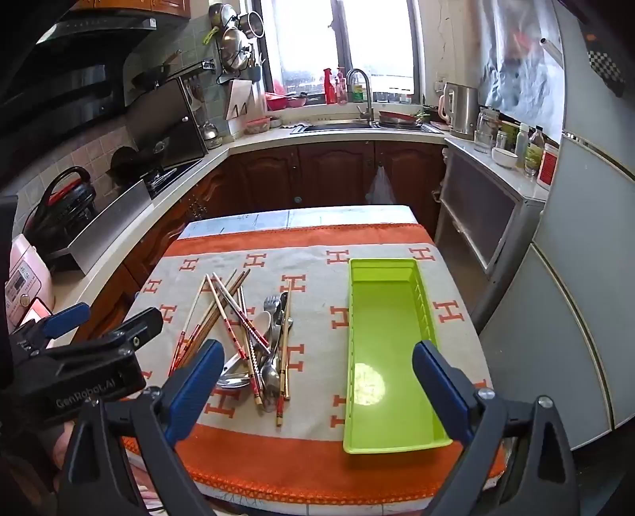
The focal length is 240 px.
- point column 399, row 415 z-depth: 253 mm.
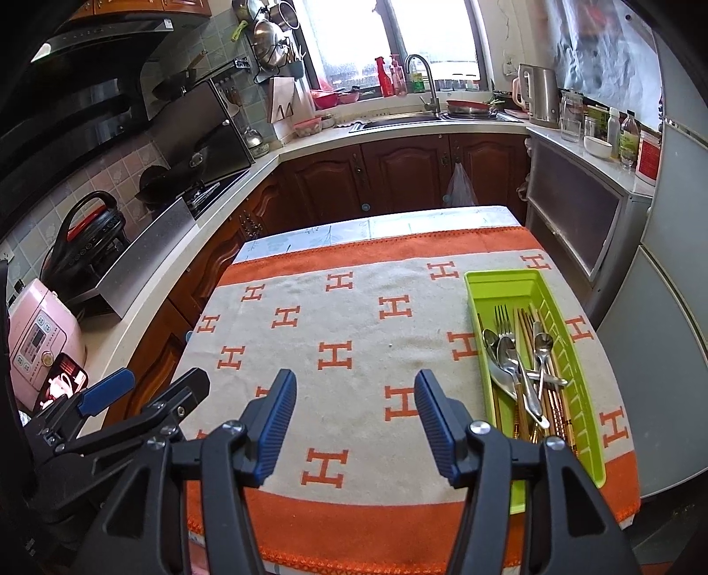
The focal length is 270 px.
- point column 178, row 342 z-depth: 516 mm.
